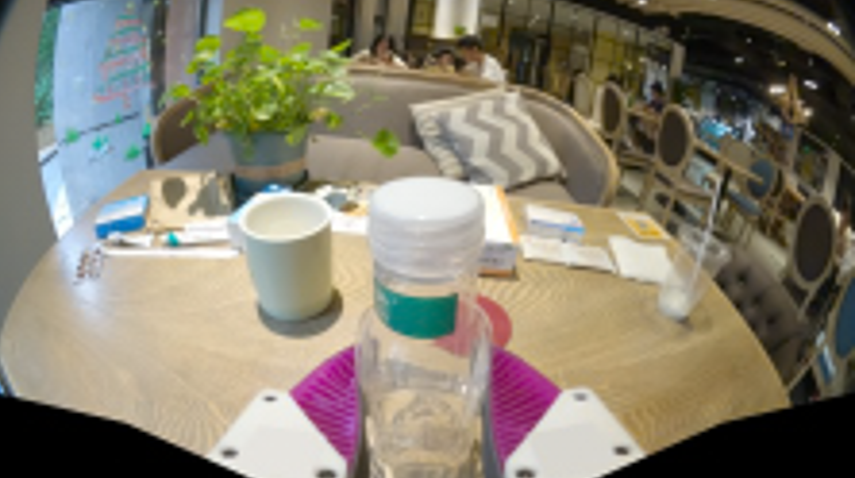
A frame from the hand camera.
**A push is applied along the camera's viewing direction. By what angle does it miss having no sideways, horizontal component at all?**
57°

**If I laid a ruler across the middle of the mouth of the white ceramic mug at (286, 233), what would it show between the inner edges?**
7.9 cm

